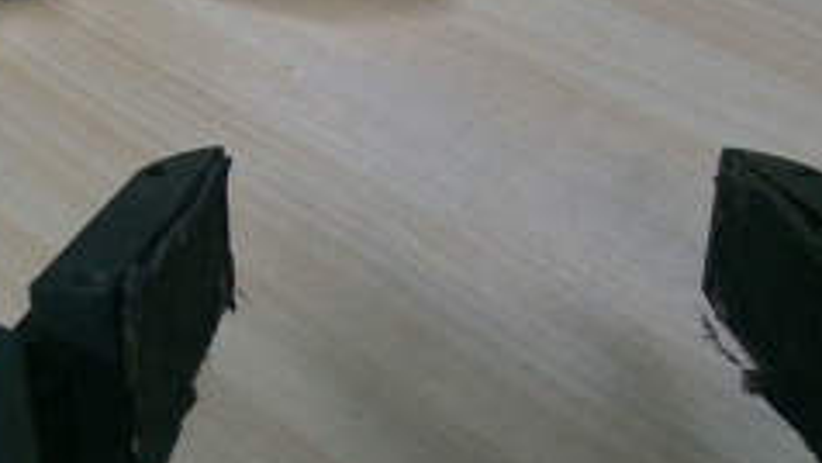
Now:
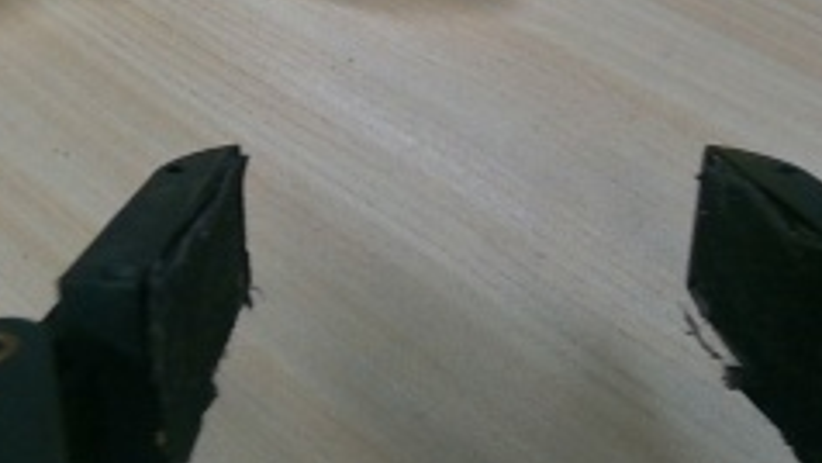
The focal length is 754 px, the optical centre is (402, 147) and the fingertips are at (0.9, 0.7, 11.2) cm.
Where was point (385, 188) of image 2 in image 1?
[323, 191]
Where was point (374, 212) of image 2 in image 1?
[313, 215]
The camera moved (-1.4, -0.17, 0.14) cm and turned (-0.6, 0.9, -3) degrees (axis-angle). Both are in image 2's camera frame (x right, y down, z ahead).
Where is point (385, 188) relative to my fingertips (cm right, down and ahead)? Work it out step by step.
Match in image 1: (323, 191)
Lens distortion: small
With the camera's turn undone = (323, 191) rotated by (0.6, -0.9, 3) degrees = (309, 179)
Shift in x = 309 - 385 = -76 px
Pixels from centre = 309 - 402 = -93 px
Depth = (focal length * move right - pixels from centre * move ahead) / shift = (754 * (-1.4) - (-93) * 0.14) / (-76) = (-1055.6 - (-13.02)) / (-76) = -1042.58 / (-76) = 13.7 cm
Right of the camera = (x - centre x) * depth / focal length = (385 - 402) * 13.7 / 754 = -0.3 cm
Down from the camera = (y - centre y) * depth / focal length = (188 - 147) * 13.7 / 754 = 0.7 cm
From the fingertips = (right, down, depth) - fingertips = (-0.3, 0.7, 13.7) - (0.9, 0.7, 11.2) = (-1.2, 0.0, 2.5) cm
Between the fingers? no
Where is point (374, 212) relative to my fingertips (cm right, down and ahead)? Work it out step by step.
Match in image 1: (313, 215)
Lens distortion: small
With the camera's turn undone = (313, 215) rotated by (0.6, -0.9, 3) degrees = (298, 202)
Shift in x = 298 - 374 = -76 px
Pixels from centre = 298 - 402 = -104 px
Depth = (focal length * move right - pixels from centre * move ahead) / shift = (754 * (-1.4) - (-104) * 0.14) / (-76) = (-1055.6 - (-14.56)) / (-76) = -1041.04 / (-76) = 13.7 cm
Right of the camera = (x - centre x) * depth / focal length = (374 - 402) * 13.7 / 754 = -0.5 cm
Down from the camera = (y - centre y) * depth / focal length = (212 - 147) * 13.7 / 754 = 1.2 cm
From the fingertips = (right, down, depth) - fingertips = (-0.5, 1.2, 13.7) - (0.9, 0.7, 11.2) = (-1.4, 0.5, 2.5) cm
Between the fingers? no
